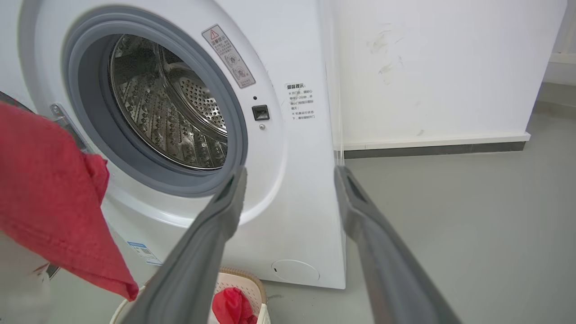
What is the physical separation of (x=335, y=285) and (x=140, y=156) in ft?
1.807

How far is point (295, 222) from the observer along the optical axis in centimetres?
41.7

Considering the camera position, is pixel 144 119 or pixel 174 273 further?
pixel 144 119

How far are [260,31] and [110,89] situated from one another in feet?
1.310

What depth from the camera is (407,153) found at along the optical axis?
3.055ft

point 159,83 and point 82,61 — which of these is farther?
point 159,83

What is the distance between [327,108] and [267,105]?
0.087 meters

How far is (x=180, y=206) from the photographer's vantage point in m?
0.500

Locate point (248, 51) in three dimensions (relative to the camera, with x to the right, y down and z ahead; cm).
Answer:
(-4.8, -13.5, 27.6)

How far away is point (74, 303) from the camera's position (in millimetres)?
654

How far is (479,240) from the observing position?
1.894 feet

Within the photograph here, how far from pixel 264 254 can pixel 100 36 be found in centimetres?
49.4

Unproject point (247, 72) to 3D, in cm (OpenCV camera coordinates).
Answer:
(-5.2, -11.6, 29.2)

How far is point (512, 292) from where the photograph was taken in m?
0.461

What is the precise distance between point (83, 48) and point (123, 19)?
10.5cm

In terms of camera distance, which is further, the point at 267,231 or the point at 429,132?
the point at 429,132

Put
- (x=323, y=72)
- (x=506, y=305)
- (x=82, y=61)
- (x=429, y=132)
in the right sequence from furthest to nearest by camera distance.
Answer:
(x=429, y=132), (x=506, y=305), (x=82, y=61), (x=323, y=72)

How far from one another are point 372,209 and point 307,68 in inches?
8.45

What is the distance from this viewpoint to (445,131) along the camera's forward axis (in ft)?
2.759

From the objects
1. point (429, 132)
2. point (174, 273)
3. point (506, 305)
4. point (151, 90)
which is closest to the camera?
point (174, 273)

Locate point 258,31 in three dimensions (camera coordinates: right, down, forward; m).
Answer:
(-0.031, -0.143, 0.245)

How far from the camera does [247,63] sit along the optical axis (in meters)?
0.286

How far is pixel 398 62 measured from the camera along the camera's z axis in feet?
2.454
